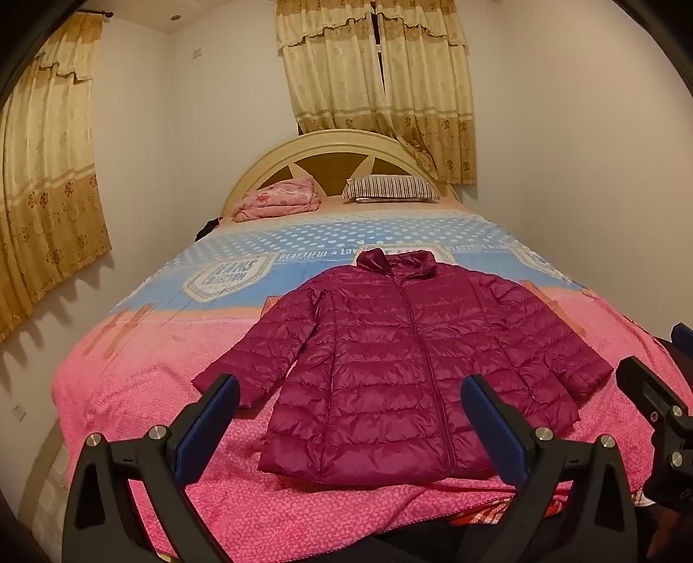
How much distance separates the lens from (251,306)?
25.37 inches

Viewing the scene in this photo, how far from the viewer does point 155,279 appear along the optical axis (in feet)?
2.931

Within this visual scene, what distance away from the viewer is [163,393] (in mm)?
368

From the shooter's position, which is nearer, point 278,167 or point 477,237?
point 477,237

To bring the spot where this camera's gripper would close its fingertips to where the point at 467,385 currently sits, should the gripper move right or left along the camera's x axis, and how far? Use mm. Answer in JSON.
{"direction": "right", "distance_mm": 52}

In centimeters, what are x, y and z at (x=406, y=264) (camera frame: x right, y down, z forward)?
(17.0, -9.8, 77.6)

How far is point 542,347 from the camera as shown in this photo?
391 millimetres

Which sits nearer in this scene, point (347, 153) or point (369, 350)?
point (369, 350)

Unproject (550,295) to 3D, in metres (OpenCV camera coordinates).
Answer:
(0.558, -0.008, 0.583)

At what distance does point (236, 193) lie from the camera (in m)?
1.968

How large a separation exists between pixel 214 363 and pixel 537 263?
1.029 meters

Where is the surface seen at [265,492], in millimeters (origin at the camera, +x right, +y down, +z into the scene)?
(-106, 249, 262)

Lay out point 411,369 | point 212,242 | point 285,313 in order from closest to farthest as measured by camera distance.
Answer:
point 411,369
point 285,313
point 212,242

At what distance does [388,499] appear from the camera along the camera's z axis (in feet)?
0.774

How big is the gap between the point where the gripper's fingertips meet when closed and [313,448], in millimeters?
229

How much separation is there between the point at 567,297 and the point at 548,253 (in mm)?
1384

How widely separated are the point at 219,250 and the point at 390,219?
0.836 m

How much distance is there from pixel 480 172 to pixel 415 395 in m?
2.163

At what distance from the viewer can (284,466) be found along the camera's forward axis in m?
0.267

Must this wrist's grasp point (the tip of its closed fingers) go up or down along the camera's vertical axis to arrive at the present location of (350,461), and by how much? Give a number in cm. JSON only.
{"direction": "down", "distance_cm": 15.9}

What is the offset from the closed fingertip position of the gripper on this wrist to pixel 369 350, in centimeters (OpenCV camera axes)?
(3.4, 5.3, 31.0)

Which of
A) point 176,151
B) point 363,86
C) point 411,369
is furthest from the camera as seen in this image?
point 176,151

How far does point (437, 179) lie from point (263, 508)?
2157 millimetres

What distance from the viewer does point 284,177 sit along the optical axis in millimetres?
1915

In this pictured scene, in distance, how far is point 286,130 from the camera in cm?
177.6

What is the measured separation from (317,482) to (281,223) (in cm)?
133.1

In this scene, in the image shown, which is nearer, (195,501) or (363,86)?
(195,501)
